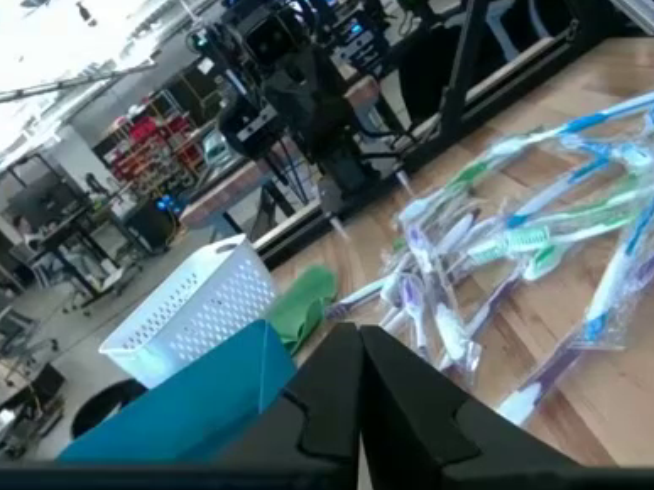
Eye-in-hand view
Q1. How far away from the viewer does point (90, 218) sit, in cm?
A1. ~481.0 cm.

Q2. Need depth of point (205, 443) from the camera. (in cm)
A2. ~49.6 cm.

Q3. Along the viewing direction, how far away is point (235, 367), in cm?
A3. ~48.6 cm.

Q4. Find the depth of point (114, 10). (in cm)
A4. ~437.3 cm.

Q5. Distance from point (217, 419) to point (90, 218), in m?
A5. ~4.767 m.

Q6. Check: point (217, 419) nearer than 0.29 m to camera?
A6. Nope.

